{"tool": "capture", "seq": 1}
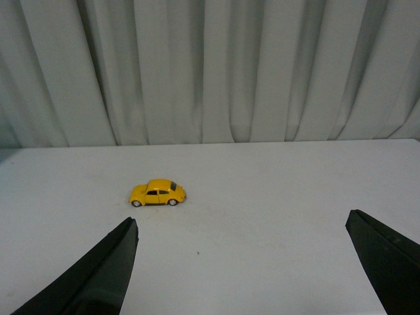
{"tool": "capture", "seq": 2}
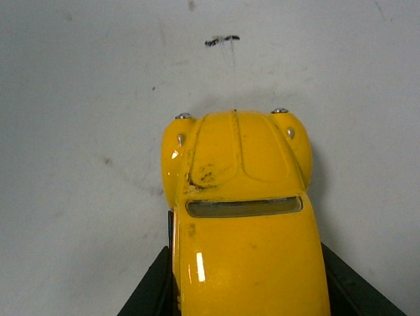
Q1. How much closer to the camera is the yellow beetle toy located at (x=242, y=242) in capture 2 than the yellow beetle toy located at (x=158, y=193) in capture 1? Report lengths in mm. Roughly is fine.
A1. 392 millimetres

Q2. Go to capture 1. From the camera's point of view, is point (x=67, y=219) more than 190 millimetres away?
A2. Yes

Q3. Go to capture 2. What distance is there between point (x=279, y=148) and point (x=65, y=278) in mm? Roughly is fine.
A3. 84 millimetres

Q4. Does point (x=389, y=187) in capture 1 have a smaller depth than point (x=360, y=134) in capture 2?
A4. No

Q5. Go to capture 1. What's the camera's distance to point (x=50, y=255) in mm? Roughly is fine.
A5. 404 millimetres

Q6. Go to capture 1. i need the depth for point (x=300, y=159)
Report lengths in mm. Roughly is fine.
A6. 670 millimetres

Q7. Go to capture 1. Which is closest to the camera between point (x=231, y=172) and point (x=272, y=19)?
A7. Point (x=272, y=19)

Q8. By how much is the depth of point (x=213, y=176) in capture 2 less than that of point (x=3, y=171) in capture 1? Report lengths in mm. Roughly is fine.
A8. 552 millimetres

